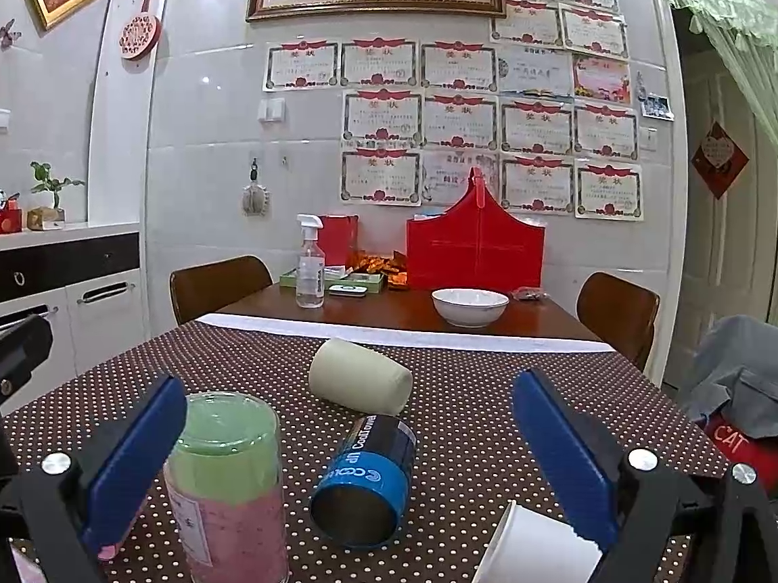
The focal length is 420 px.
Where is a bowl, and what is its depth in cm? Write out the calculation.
Pixel: (465, 308)
Opposite edges: (436, 308), (505, 308)
Apparent size = 505 - 436 = 69 px
Real size ~ 14.7 cm
Distance from the camera = focal length * real size / apparent size = 420 * 14.7 / 69 = 89.5 cm
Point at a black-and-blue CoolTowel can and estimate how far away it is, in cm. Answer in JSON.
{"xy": [360, 500], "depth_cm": 25.6}
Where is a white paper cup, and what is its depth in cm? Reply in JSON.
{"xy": [536, 565], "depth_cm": 17.2}
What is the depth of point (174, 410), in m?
0.101
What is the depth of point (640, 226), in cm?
125.8
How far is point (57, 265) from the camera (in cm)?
115.3
